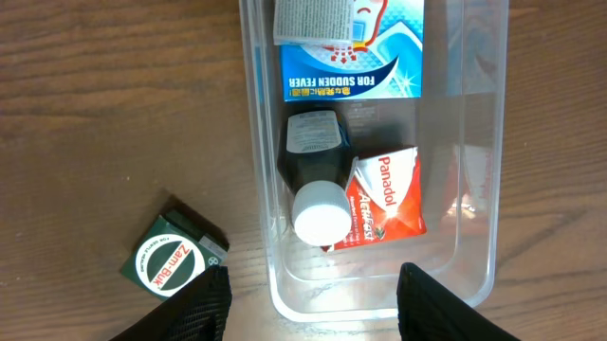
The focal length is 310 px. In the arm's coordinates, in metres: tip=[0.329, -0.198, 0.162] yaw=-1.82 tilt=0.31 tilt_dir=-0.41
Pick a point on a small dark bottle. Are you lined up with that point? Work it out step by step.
Small dark bottle: at (317, 154)
Spot straight below the gripper: (298, 223)
Error right in the picture ≈ 0.012 m
Error up in the picture ≈ 0.030 m
Picture right, in the arm's axes = (cos(yaw), sin(yaw)) = (cos(-1.82), sin(-1.82)) = (-0.247, -0.969)
Picture up, in the arm's axes = (-sin(yaw), cos(yaw)) = (0.969, -0.247)
Move = error right × picture right + error up × picture up = 0.012 × (-0.247, -0.969) + 0.030 × (0.969, -0.247) = (0.026, -0.019) m
Target = tip + move = (0.329, -0.198) + (0.026, -0.019) = (0.355, -0.217) m
Distance to move = √(0.026² + (-0.019)²) = 0.032 m
Lined up (within 0.02 m)? 0.032 ≥ 0.02, so no
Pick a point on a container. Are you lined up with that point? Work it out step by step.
Container: at (329, 285)
Spot straight below the gripper: (298, 223)
Error right in the picture ≈ 0.033 m
Error up in the picture ≈ -0.100 m
Picture right, in the arm's axes = (cos(yaw), sin(yaw)) = (cos(-1.82), sin(-1.82)) = (-0.247, -0.969)
Picture up, in the arm's axes = (-sin(yaw), cos(yaw)) = (0.969, -0.247)
Move = error right × picture right + error up × picture up = 0.033 × (-0.247, -0.969) + (-0.100) × (0.969, -0.247) = (-0.105, -0.007) m
Target = tip + move = (0.329, -0.198) + (-0.105, -0.007) = (0.224, -0.205) m
Distance to move = √((-0.105)² + (-0.007)²) = 0.105 m
Lined up (within 0.02 m)? 0.105 ≥ 0.02, so no
